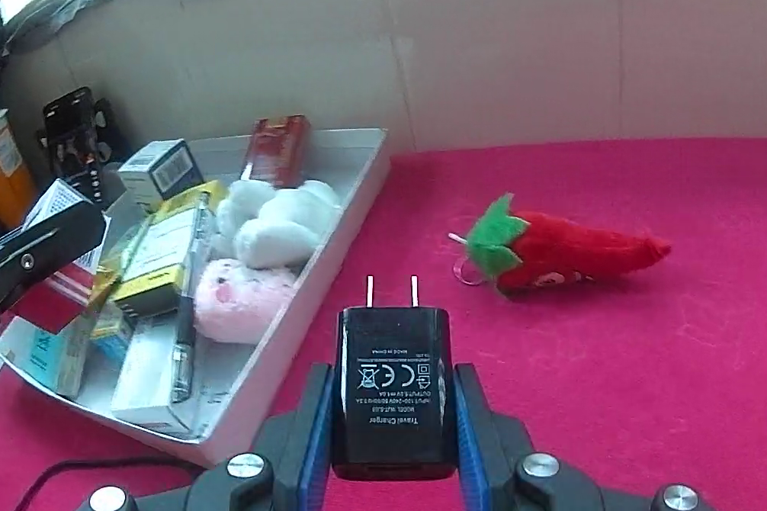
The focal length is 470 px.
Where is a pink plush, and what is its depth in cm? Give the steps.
Position in the image: (239, 300)
Endpoints: (235, 343), (249, 269)
Span in pixels = sqrt((249 - 235)**2 + (343 - 269)**2) = 75 px
Real span ~ 4.5 cm
Depth = focal length * real span / span in pixels = 470 * 4.5 / 75 = 28.2 cm
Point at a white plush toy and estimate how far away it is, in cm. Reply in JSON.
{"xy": [268, 228], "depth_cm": 27.3}
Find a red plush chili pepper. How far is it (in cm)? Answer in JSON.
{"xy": [514, 249], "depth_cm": 25.4}
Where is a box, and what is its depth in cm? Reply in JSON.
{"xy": [162, 169], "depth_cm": 35.0}
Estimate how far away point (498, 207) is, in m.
0.277
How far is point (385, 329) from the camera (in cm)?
11.5
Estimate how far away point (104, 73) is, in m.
0.437
